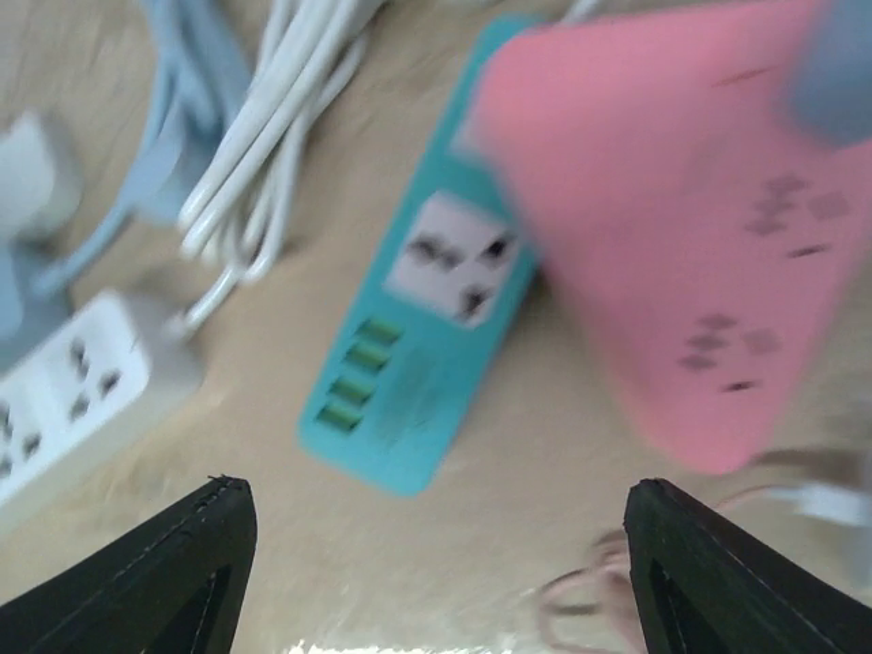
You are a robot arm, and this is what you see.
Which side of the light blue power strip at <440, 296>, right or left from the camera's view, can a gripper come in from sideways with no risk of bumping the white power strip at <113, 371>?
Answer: Right
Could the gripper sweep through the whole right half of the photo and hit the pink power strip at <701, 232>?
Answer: Yes
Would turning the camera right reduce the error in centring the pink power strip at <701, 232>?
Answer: Yes
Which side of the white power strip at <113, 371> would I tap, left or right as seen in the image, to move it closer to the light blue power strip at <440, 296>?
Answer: Left
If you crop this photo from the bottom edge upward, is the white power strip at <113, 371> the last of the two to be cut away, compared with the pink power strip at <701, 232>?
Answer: No
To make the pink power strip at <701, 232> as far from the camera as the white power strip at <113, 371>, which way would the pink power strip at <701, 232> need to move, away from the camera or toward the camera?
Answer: Away from the camera
